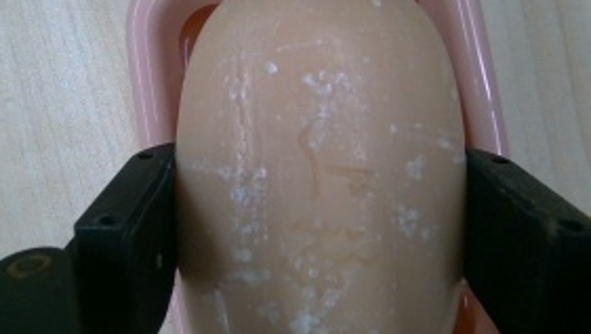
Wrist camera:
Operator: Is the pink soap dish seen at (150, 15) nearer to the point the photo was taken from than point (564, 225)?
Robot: No
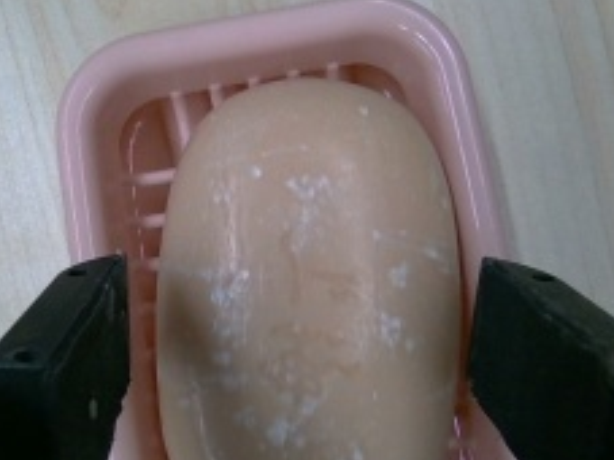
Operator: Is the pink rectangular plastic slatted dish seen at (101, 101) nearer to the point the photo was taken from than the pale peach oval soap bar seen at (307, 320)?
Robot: No
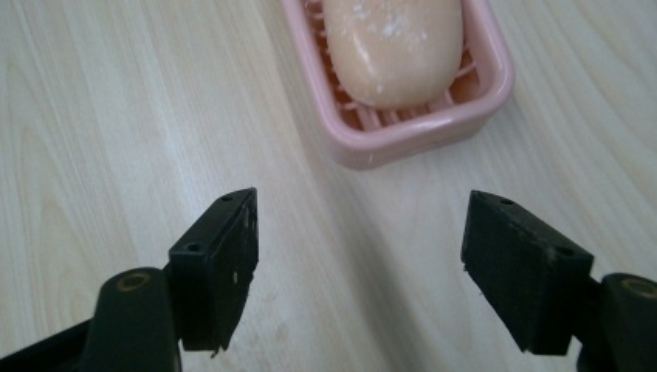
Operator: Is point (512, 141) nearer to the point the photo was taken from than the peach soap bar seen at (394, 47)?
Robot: No
